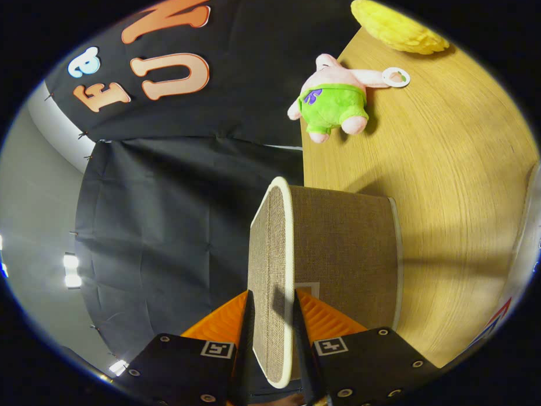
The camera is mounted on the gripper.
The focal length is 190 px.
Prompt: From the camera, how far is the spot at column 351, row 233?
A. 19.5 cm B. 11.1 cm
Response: A

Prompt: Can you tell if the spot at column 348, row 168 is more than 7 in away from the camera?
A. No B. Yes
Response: B

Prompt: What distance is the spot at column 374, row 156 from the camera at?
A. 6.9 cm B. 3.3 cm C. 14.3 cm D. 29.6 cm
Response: D

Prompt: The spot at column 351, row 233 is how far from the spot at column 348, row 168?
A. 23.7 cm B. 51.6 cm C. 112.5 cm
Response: A

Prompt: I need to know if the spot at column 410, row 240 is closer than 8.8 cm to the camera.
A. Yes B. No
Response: B

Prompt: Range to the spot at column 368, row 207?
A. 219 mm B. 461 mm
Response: A

